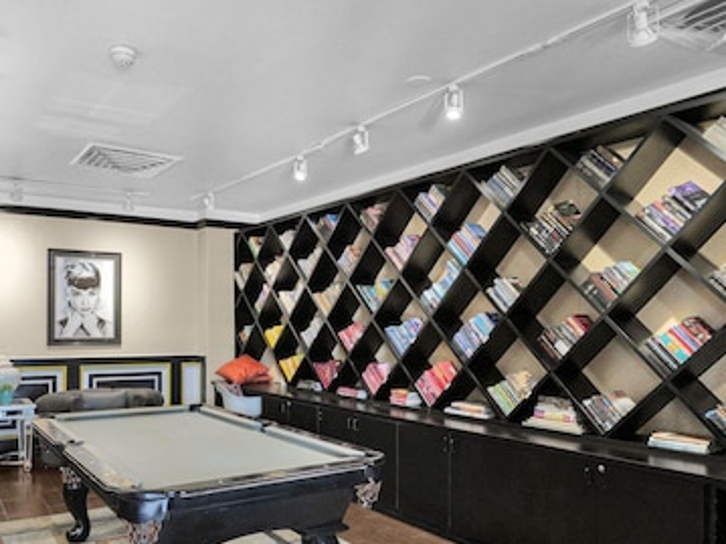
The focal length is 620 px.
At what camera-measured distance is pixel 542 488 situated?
3578mm

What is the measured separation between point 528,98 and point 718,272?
1414 mm

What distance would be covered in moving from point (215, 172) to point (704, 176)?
147 inches

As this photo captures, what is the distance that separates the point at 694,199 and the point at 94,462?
133 inches

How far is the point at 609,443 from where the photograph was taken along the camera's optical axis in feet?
12.0

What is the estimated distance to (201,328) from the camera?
7382 millimetres

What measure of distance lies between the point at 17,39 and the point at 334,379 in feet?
12.9

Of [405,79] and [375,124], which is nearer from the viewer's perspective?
[405,79]

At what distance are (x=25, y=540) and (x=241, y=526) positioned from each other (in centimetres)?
222

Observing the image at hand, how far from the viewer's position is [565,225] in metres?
4.13

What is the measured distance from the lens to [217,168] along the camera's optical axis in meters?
5.43

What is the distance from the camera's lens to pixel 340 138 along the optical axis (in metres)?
4.54

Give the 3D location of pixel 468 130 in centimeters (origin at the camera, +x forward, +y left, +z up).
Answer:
(446, -70, 96)

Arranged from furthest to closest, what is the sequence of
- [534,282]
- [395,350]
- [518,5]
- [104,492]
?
[395,350]
[534,282]
[518,5]
[104,492]

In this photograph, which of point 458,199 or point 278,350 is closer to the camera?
point 458,199

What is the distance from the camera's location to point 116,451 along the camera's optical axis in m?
3.08

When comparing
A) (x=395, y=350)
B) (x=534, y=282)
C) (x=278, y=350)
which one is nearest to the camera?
(x=534, y=282)

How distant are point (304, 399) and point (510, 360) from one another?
76.3 inches

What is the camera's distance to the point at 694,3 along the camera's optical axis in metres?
2.79

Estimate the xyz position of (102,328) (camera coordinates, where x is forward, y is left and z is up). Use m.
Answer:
(6.79, 2.98, -0.65)

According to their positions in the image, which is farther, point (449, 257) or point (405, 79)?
point (449, 257)

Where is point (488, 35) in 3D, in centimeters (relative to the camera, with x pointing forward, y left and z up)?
(303, -56, 108)

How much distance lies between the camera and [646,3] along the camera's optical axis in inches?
108
